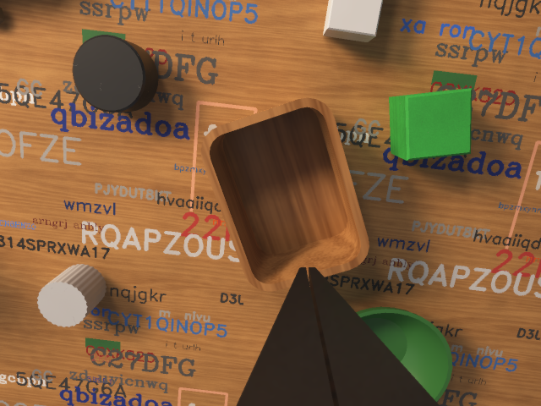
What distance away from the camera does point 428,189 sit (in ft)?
0.913

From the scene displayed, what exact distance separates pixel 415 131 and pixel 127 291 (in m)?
0.244

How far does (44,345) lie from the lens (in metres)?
0.322

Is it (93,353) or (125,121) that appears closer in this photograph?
(125,121)

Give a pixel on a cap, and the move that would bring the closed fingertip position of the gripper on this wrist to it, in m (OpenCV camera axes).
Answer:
[72,295], offset (-0.155, 0.042, 0.140)

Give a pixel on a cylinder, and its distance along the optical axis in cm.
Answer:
(114, 74), 23.8 cm

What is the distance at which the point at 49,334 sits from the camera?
31.9 cm

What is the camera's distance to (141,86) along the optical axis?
239 millimetres

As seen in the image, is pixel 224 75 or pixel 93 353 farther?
pixel 93 353

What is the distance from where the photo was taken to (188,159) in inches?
10.95

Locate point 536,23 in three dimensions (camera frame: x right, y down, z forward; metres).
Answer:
(0.173, -0.117, 0.249)

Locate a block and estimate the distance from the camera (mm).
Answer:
(431, 124), 229 mm

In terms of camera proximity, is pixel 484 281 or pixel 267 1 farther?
pixel 484 281

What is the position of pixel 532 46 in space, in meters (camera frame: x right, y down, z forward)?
(0.173, -0.103, 0.252)

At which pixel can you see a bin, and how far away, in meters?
(286, 193), 0.279 meters

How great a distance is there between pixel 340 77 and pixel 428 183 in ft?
0.328

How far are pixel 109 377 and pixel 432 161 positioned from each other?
315 millimetres

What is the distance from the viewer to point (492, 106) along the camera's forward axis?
262 mm

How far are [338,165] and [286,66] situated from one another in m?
0.085

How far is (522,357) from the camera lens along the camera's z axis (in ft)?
1.019

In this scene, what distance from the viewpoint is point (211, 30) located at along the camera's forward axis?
0.256m
